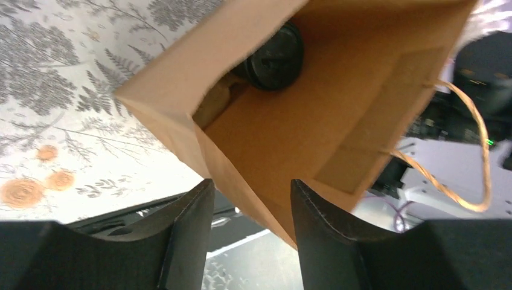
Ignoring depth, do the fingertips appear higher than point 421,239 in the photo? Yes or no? Yes.
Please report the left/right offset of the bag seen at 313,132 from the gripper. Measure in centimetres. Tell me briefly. Laterally, the bag seen at 313,132 lies away from the gripper tips by 6 centimeters right.
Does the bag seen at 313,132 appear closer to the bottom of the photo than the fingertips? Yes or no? No.
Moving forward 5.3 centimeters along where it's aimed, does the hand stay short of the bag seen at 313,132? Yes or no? Yes
